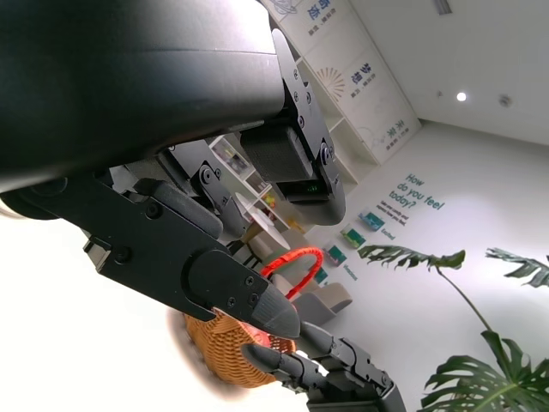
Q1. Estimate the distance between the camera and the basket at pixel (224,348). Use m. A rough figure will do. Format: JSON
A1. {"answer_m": 0.4}

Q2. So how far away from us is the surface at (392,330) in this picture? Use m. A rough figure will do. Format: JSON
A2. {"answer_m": 2.8}

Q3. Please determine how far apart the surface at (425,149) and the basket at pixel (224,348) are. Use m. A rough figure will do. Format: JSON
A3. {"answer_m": 3.9}

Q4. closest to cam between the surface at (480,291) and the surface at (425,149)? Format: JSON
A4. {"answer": "surface at (480,291)"}

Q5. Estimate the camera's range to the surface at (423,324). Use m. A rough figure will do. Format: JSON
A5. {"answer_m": 2.6}

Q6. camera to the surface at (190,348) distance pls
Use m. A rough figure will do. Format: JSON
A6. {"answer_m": 0.5}

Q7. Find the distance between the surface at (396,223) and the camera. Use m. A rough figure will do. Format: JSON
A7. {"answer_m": 3.5}

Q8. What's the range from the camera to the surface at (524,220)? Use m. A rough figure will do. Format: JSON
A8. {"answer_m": 2.6}

